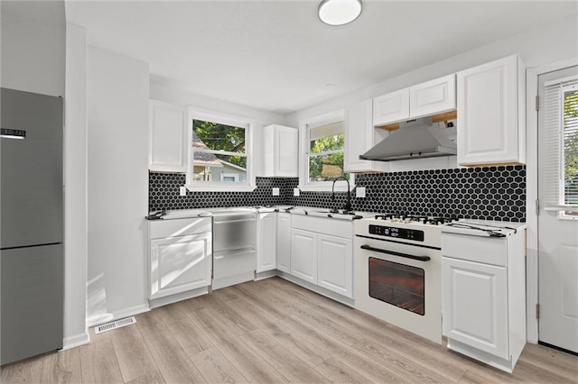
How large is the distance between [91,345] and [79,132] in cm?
171

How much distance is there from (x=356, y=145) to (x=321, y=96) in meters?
1.02

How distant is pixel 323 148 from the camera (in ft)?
13.8

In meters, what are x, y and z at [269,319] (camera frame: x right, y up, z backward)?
(-0.19, -1.22, -2.63)

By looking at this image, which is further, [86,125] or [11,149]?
[86,125]

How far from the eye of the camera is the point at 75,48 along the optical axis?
220 cm

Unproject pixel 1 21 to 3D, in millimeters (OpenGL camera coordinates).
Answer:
(-2349, 1397, -2246)

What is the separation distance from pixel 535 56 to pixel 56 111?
3750 mm

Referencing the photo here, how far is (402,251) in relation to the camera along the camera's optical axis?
7.98 ft

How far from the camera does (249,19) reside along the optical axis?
2102 mm

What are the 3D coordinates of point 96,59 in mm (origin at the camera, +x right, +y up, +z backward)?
(-1778, 1229, -2537)

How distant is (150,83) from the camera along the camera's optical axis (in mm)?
3367

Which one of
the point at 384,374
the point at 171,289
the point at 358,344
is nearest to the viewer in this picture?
the point at 384,374

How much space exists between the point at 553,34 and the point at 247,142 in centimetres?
352

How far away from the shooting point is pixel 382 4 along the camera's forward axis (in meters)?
1.93

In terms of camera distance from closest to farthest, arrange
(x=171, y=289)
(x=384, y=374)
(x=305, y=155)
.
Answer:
(x=384, y=374) → (x=171, y=289) → (x=305, y=155)

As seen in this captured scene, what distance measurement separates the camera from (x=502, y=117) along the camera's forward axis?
2.12 m

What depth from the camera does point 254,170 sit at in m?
4.33

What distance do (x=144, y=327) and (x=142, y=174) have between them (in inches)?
57.2

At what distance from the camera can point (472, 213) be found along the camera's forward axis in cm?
256

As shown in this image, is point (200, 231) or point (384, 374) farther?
point (200, 231)

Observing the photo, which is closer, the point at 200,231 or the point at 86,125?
the point at 86,125

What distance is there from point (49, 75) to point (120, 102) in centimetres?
56
